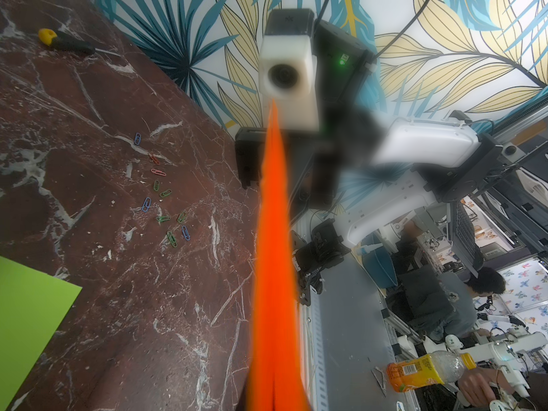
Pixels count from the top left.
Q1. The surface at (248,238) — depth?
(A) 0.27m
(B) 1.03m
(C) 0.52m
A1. C

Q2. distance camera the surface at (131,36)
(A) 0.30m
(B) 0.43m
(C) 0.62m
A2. C

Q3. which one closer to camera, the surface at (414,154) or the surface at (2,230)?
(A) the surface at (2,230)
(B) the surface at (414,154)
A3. A

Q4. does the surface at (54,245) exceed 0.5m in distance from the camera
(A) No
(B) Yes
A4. A

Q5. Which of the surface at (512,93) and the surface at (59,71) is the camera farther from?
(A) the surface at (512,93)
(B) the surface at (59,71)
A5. A

